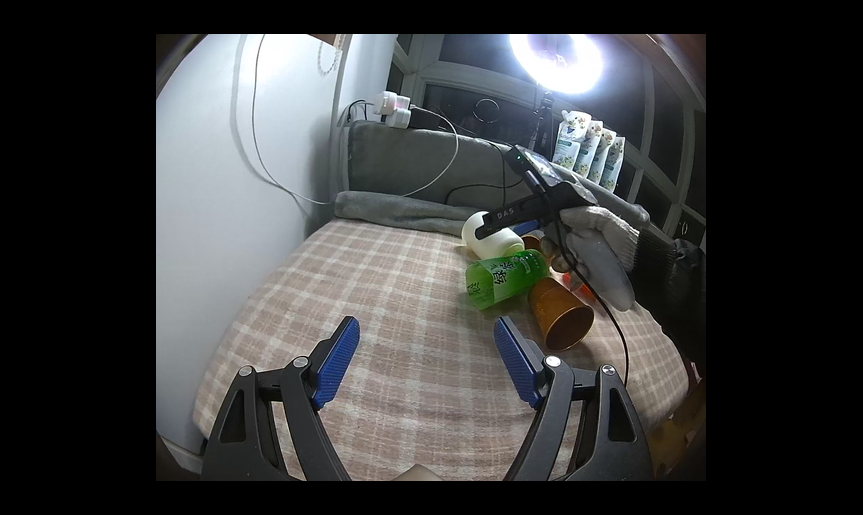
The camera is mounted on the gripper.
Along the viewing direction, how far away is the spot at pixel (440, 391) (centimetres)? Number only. 16
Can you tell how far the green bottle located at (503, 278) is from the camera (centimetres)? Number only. 23
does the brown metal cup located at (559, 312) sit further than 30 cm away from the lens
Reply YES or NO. NO.
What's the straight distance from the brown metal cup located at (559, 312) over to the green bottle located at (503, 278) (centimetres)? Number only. 8
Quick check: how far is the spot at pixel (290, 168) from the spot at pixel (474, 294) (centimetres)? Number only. 37
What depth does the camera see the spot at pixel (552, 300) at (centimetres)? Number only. 21
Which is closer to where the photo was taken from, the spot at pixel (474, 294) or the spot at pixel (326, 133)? spot at pixel (474, 294)
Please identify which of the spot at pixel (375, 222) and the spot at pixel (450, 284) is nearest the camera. spot at pixel (450, 284)
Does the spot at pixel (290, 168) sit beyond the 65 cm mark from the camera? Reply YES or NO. NO.
